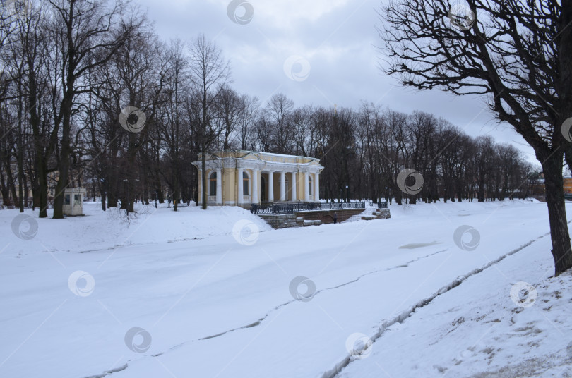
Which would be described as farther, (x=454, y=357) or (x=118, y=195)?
(x=118, y=195)

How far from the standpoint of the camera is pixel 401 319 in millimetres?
7473

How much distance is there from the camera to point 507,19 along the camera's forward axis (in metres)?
7.84

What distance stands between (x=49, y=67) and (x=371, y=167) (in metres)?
40.6

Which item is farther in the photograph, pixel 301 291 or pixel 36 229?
pixel 36 229

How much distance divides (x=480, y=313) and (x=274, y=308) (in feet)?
14.8

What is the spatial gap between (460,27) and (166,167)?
39201mm

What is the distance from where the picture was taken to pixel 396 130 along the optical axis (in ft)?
174

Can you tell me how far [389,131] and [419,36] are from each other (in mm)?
44972

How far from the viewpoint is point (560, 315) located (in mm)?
4637

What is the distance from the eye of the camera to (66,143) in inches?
826

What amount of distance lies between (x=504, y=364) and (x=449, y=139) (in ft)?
194

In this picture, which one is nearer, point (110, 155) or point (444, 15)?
point (444, 15)

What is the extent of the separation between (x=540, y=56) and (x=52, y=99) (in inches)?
1070

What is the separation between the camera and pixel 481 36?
8.34 m

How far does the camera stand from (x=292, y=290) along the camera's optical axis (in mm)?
10469

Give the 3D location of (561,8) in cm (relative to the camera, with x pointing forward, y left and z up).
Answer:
(702, -523, 343)

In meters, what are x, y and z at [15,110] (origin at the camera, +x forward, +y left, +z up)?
(28.77, 21.03, 6.13)

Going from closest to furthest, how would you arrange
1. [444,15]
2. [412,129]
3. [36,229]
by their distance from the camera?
[444,15] < [36,229] < [412,129]

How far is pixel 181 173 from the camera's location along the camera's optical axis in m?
44.3

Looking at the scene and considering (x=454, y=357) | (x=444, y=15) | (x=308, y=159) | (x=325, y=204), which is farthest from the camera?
(x=308, y=159)

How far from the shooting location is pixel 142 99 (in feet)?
81.3

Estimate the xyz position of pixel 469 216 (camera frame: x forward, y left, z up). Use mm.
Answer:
(40312, -19995, -3043)
